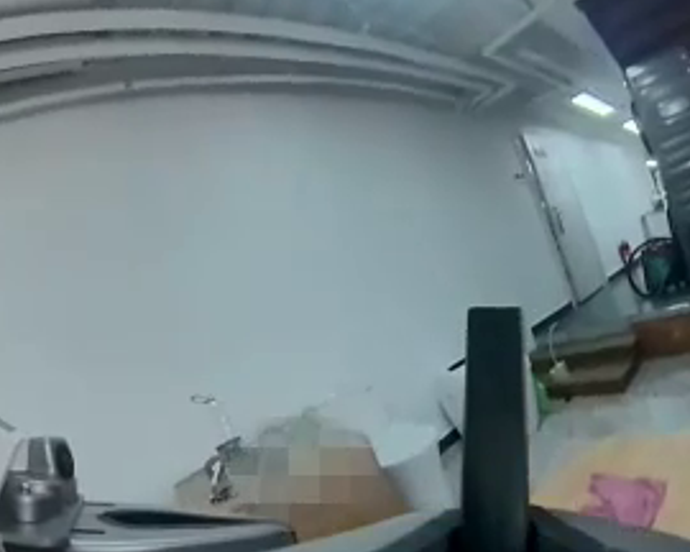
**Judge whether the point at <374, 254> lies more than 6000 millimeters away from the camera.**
no

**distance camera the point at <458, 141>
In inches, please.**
123.8 inches

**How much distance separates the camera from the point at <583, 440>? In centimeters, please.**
149.6 centimeters

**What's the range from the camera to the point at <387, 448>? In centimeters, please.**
158.4 centimeters

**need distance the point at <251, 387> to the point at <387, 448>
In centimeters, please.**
68.9 centimeters

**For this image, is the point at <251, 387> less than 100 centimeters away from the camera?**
no

